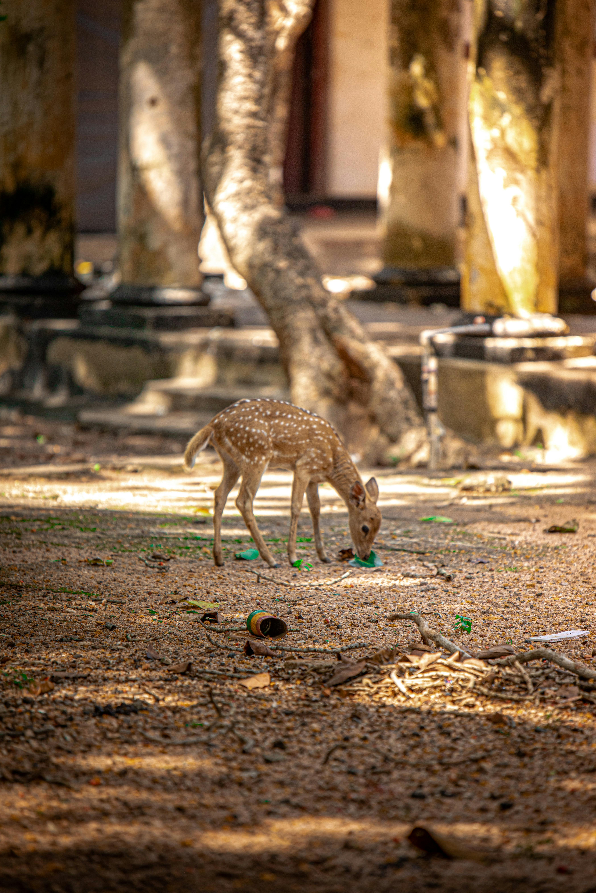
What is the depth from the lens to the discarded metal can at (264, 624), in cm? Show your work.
Edge pixels: (246, 622), (287, 626)
Physical span across the view ≈ 15.9 cm
Span in pixels = √((287 − 246)² + (626 − 622)²) = 41 px
Focal length ≈ 2010 px
Distance from the camera = focal length × physical span / span in pixels = 2010 × 15.9 / 41 = 779.5 cm
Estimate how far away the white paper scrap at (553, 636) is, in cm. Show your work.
Edge pixels: (527, 641), (588, 631)
Physical span across the view ≈ 24.7 cm
Span in pixels = √((588 − 527)² + (641 − 631)²) = 62 px
Distance from the camera = focal length × physical span / span in pixels = 2010 × 24.7 / 62 = 800.8 cm
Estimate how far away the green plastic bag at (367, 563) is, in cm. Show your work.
Edge pixels: (348, 563), (381, 560)
Physical span across the view ≈ 16.7 cm
Span in pixels = √((381 − 348)² + (563 − 560)²) = 33 px
Distance from the camera = focal length × physical span / span in pixels = 2010 × 16.7 / 33 = 1017.2 cm
